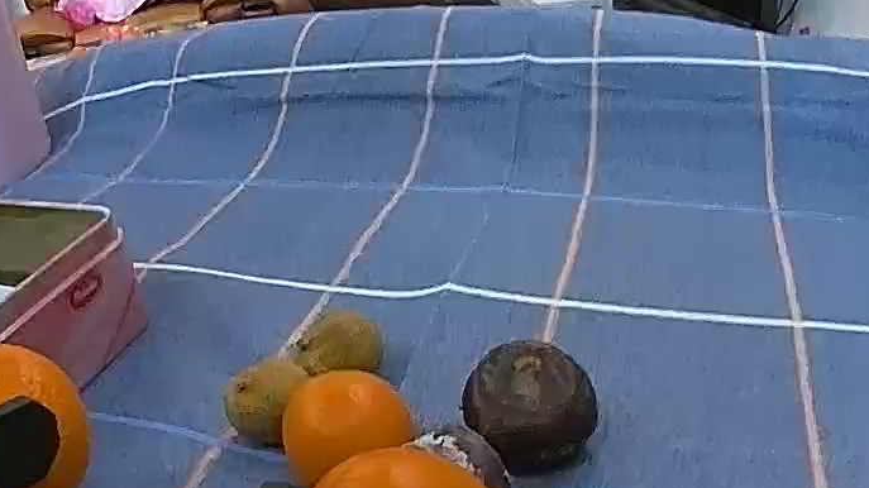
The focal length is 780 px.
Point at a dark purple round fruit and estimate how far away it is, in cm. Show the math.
Location: (526, 401)
Edge pixels: (484, 356), (579, 452)
Size in the image = √((579 − 484)² + (452 − 356)²) = 135 px
True size ≈ 3.9 cm
Depth = focal length × true size / size in the image = 780 × 3.9 / 135 = 22.5 cm
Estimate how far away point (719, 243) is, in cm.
30.3
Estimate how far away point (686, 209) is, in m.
0.331
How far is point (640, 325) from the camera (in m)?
0.263
